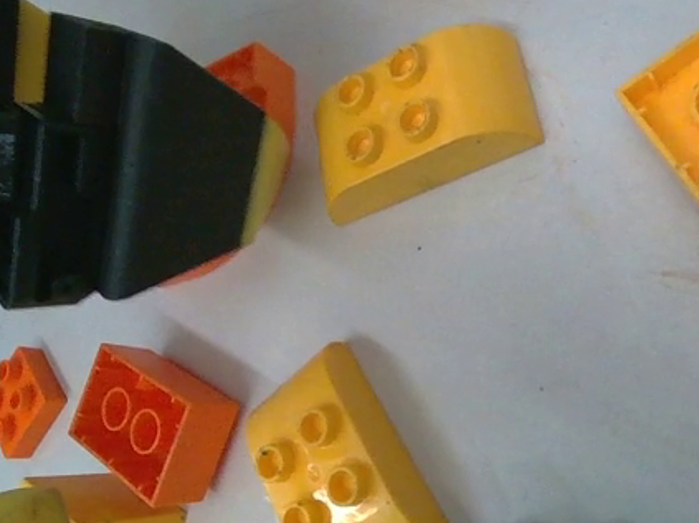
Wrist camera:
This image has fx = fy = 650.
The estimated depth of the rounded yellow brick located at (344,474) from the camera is 0.150 meters.
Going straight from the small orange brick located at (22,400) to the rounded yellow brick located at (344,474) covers 0.154 meters.
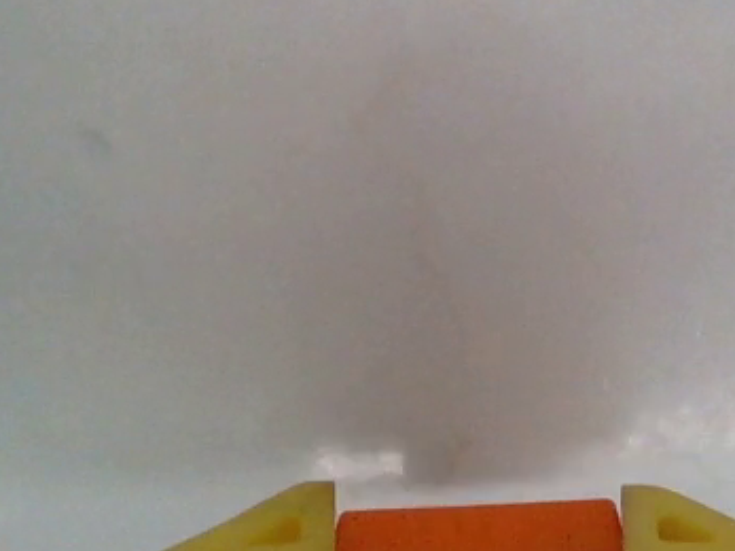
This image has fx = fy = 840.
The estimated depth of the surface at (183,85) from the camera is 0.126 meters.
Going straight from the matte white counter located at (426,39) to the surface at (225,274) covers 0.047 meters.
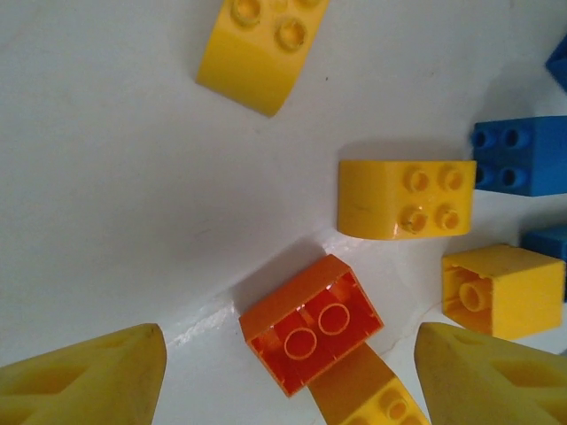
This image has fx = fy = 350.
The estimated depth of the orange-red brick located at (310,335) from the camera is 0.135 meters.
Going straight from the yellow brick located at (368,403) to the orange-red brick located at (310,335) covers 0.031 meters.
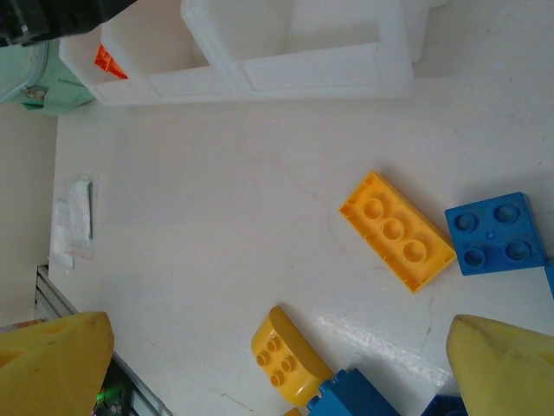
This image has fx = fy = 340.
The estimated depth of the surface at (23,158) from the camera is 0.610 meters.
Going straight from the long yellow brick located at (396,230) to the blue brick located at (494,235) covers 0.049 meters.
